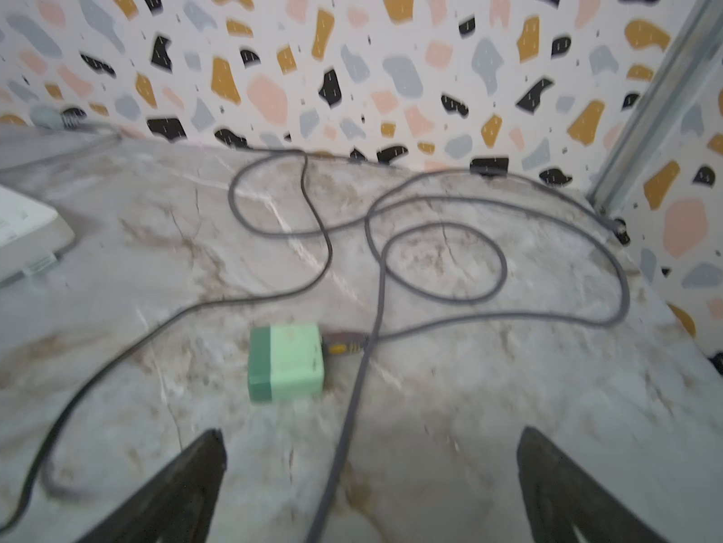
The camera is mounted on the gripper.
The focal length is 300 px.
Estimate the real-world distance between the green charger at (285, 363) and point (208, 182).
roughly 284 mm
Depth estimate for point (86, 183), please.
Point (86, 183) sits about 362 mm away.
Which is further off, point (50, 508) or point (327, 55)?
Looks like point (327, 55).
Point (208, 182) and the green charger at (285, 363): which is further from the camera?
Point (208, 182) is the more distant one.
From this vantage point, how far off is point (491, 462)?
Point (491, 462) sits about 176 mm away.
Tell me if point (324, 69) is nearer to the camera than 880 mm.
Yes.
